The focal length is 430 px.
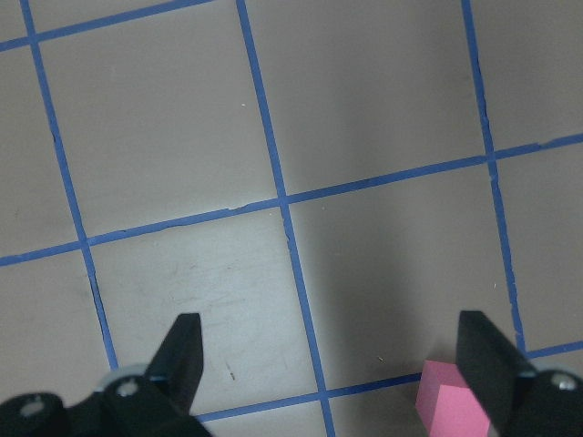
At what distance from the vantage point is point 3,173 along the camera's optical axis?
0.491 metres

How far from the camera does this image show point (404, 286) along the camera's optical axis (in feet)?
1.622

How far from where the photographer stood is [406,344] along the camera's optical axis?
50.1cm

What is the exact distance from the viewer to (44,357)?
0.512 meters

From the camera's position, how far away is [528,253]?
488 mm

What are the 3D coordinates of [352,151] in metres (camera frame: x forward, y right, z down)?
(0.481, 0.060, -0.074)

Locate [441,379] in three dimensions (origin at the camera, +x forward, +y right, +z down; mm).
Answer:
(455, 152, 173)

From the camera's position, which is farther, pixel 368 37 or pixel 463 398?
pixel 368 37

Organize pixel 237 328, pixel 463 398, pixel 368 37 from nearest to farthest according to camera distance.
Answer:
pixel 463 398
pixel 368 37
pixel 237 328

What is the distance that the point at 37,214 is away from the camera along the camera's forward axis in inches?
19.49

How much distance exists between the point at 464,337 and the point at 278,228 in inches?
14.27

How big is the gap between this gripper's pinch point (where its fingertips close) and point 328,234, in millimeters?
333

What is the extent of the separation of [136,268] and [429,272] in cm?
34.1

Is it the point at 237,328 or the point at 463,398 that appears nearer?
the point at 463,398

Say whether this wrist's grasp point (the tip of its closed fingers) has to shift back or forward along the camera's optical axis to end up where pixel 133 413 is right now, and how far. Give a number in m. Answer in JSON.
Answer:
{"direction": "back", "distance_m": 0.070}

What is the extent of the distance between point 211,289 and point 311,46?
299 mm

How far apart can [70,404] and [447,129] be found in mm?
541

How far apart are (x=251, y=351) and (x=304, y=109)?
0.948 feet

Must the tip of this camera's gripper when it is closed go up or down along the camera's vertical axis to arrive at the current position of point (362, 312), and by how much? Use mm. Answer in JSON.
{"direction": "down", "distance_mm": 73}

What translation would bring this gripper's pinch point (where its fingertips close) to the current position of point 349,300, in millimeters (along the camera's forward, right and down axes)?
(339, 47, 59)

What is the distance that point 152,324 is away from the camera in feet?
1.658

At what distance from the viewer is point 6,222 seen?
1.629 feet

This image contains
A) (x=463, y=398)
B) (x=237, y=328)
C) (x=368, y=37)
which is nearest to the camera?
(x=463, y=398)

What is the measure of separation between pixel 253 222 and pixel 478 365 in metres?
0.382

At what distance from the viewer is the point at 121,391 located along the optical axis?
0.096 metres

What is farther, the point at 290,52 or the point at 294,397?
the point at 294,397

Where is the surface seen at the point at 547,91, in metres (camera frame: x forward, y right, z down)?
(0.471, 0.276, -0.139)
